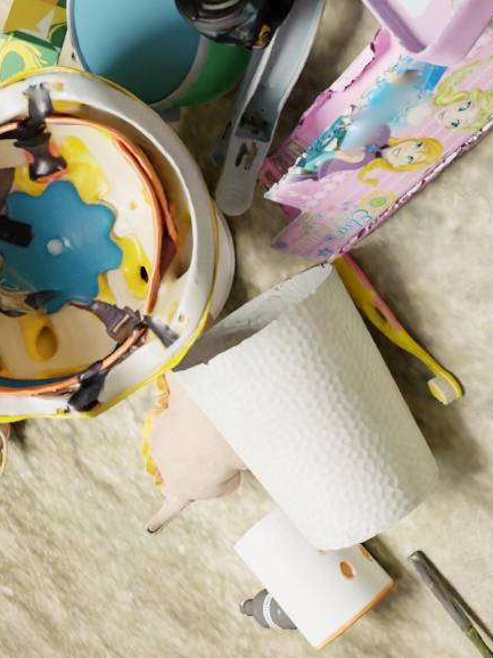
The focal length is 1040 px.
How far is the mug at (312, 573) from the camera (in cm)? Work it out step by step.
Opposite edges: (259, 520), (359, 619)
Real size ≈ 11.3 cm
Size in pixels = sqrt((359 - 259)^2 + (619 - 520)^2) = 141 px
Depth = focal length * real size / size in pixels = 1040 * 11.3 / 141 = 83.3 cm
